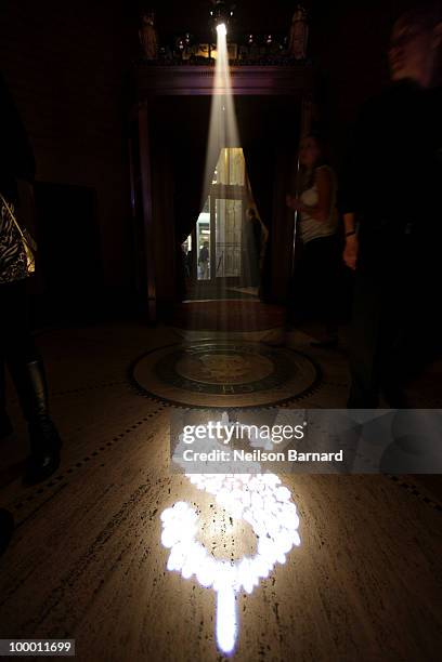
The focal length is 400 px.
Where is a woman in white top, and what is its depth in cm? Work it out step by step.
Location: (317, 237)
Edges: (311, 133), (322, 345)
Size in pixels = √((322 − 311)² + (345 − 133)²) = 212 px
Real size ≈ 157.5 cm
Depth = focal length × real size / size in pixels = 400 × 157.5 / 212 = 297.2 cm
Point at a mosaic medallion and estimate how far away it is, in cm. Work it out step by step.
Location: (224, 374)
Edges: (131, 374), (317, 374)
Size in pixels = 317 − 131 = 186 px
Real size ≈ 121.9 cm
Depth = focal length × real size / size in pixels = 400 × 121.9 / 186 = 262.2 cm
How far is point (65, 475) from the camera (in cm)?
168.5
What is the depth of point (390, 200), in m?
1.613
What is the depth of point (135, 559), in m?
1.359
